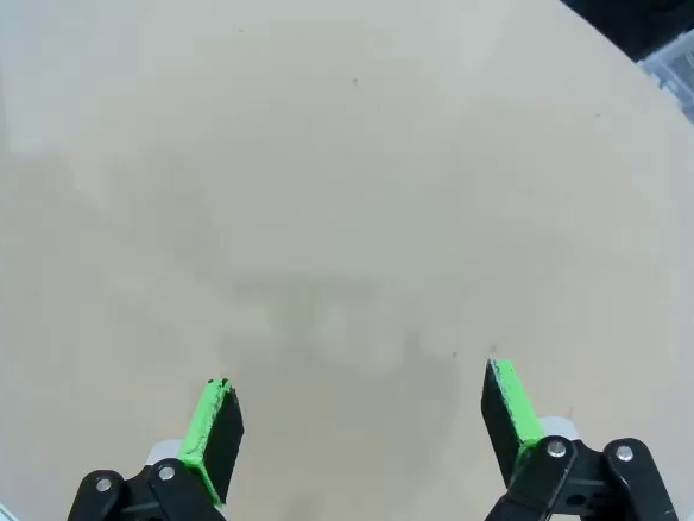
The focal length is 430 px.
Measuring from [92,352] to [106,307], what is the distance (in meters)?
0.029

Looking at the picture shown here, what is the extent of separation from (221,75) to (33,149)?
0.487ft

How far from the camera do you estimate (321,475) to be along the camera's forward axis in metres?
0.226

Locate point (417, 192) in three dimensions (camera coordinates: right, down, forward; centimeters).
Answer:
(4.5, -4.3, 26.8)

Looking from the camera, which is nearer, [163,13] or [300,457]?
[300,457]

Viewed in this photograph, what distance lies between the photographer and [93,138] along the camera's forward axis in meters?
0.253

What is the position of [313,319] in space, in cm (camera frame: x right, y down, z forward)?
(-1.9, 3.4, 24.5)

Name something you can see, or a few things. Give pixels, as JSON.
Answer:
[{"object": "clear plastic bin", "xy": [693, 62]}]

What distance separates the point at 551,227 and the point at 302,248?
0.554 feet

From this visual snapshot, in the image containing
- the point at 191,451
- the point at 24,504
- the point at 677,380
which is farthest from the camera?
the point at 677,380

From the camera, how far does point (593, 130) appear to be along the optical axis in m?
0.296

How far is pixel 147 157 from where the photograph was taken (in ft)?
0.833

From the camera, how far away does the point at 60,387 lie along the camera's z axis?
21.7 cm

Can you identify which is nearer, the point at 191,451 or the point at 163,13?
the point at 191,451

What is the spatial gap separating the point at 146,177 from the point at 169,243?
0.047m

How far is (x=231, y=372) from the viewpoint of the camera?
233 millimetres

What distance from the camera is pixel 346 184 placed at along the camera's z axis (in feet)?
0.866

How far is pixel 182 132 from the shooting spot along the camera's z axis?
0.852 ft
